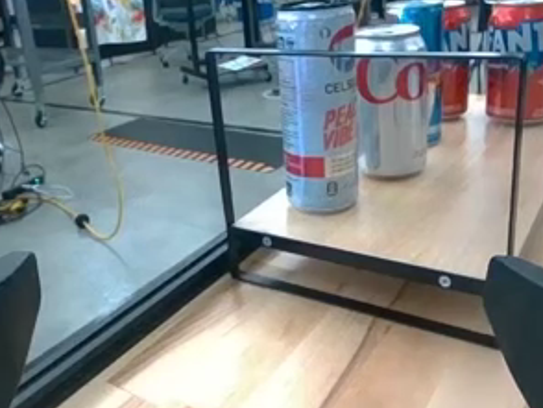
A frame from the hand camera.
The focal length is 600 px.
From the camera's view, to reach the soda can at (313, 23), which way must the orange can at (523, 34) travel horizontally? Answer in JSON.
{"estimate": "left"}
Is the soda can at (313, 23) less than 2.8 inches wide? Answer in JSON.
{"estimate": true}
